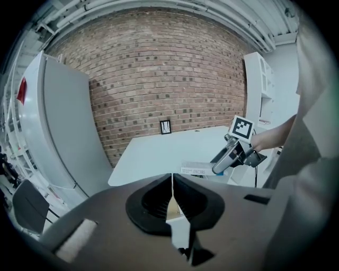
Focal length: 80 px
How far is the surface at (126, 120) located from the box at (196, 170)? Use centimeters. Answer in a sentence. The estimated distance from the box at (196, 170) to the surface at (126, 120) is 82.4 cm.
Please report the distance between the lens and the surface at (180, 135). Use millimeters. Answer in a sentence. The surface at (180, 135) is at a depth of 834 mm.
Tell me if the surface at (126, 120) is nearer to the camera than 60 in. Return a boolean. true
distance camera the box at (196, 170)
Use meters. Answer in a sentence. The distance between the lens and the box at (196, 170) is 0.216 m.
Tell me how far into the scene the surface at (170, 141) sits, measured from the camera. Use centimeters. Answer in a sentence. The surface at (170, 141) sits 72.1 cm from the camera.
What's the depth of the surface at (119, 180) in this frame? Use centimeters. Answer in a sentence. The distance between the lens and the surface at (119, 180) is 32.4 cm.
